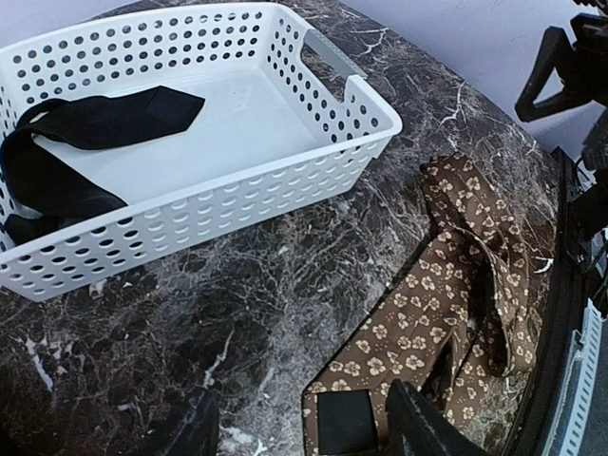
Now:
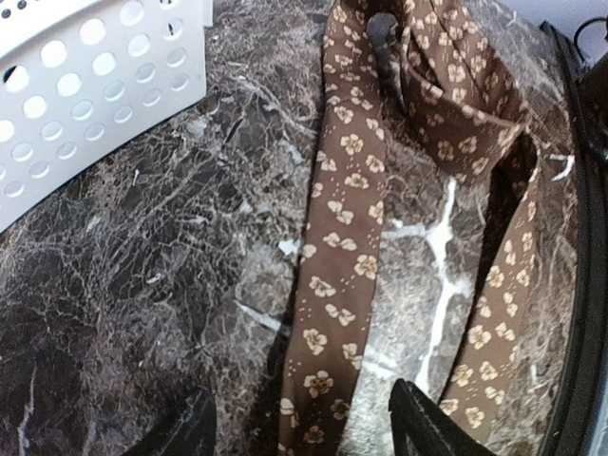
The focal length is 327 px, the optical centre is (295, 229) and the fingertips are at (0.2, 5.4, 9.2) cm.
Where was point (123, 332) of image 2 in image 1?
[301, 316]
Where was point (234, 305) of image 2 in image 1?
[362, 310]
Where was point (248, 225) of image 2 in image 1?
[371, 271]
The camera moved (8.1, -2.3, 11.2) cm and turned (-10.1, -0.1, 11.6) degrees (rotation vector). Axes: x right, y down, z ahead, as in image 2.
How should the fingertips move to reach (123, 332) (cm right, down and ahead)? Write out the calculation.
Same point in image 1: (301, 316)
Lens distortion: too large to triangulate
Estimated depth ≈ 11.3 cm
Right of the camera ≈ -6.9 cm
Down from the camera ≈ 4.1 cm
From the fingertips = (right, down, depth) − fingertips = (-6.9, 4.1, 11.3) − (0.2, 5.4, 9.2) = (-7.1, -1.3, 2.1) cm
Between the fingers? no
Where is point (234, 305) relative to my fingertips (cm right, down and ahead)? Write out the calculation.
Same point in image 1: (362, 310)
Lens distortion: small
With the camera's turn undone = (362, 310) rotated by (10.1, 0.1, -11.6) degrees = (370, 237)
Shift in x = 370 − 234 = 136 px
Pixels from centre = 370 − 295 = 75 px
Depth = (focal length × move right − pixels from centre × move ahead) ÷ shift = (327 × 8.1 − 75 × 11.2) ÷ 136 = (2648.7 − 840) ÷ 136 = 1808.7 ÷ 136 = 13.3 cm
Right of the camera ≈ -2.6 cm
Down from the camera ≈ 3.2 cm
From the fingertips = (right, down, depth) − fingertips = (-2.6, 3.2, 13.3) − (0.2, 5.4, 9.2) = (-2.8, -2.2, 4.1) cm
Between the fingers? no
